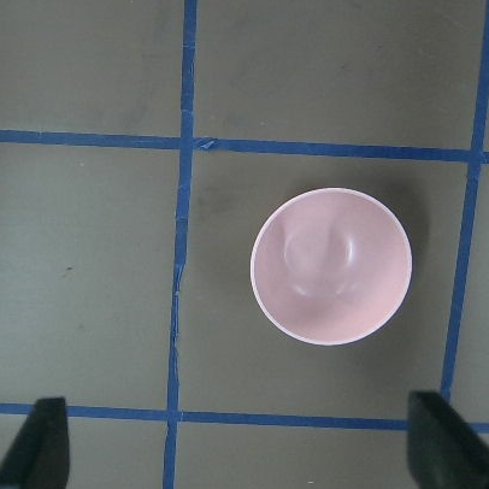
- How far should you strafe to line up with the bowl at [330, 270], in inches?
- It's 3.9 inches to the right.
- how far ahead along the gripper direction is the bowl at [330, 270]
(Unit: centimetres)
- I'd say 29.8 centimetres.
